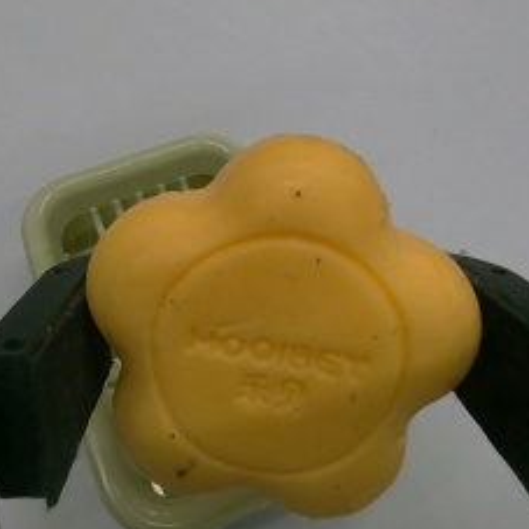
Q: width of the yellow flower-shaped soap? (in centimeters) Just the number.
A: 5.1
Q: How far from the camera would you say the yellow flower-shaped soap is? (in centimeters) Just the number.
A: 7.0
